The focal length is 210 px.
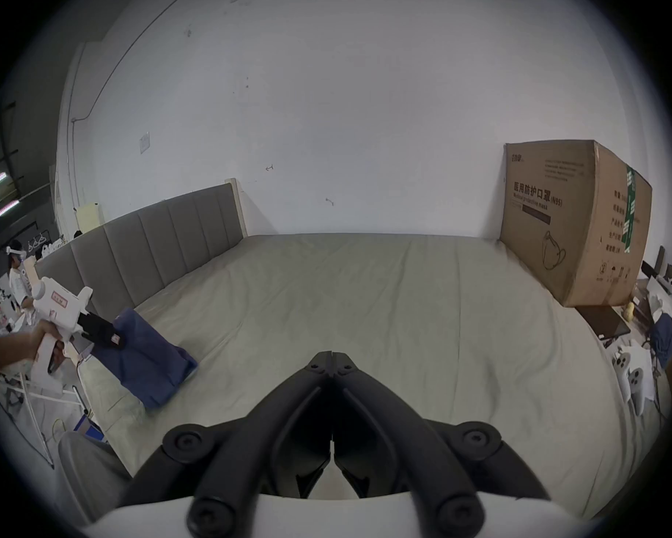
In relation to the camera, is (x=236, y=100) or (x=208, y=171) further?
(x=208, y=171)

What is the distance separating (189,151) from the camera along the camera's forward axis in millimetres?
1102

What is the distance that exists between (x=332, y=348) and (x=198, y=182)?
1497 mm

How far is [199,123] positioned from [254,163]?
590 mm

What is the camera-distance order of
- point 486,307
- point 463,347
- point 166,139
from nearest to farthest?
point 463,347, point 486,307, point 166,139

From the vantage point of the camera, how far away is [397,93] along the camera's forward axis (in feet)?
2.356

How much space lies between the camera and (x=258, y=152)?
102.0 centimetres

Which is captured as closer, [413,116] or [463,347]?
[463,347]

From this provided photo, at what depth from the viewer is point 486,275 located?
22.76 inches

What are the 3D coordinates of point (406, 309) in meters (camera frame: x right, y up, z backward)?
(0.171, -0.098, -0.485)

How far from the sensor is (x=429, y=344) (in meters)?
0.377

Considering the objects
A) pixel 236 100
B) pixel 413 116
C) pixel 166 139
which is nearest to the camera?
pixel 413 116

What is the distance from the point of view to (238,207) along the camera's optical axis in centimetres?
117.9

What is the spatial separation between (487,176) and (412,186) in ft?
1.307

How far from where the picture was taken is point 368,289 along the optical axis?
58.2 cm

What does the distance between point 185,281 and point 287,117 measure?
3.110 ft

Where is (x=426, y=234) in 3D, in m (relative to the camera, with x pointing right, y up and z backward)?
(0.467, 0.178, -1.005)

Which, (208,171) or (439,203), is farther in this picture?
(208,171)

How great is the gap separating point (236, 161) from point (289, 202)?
1.470 ft

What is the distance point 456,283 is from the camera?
56.3cm

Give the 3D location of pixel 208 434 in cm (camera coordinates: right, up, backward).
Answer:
(-4.4, -5.8, -4.9)

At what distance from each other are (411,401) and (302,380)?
286 mm

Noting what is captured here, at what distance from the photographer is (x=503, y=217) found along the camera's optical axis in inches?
32.96
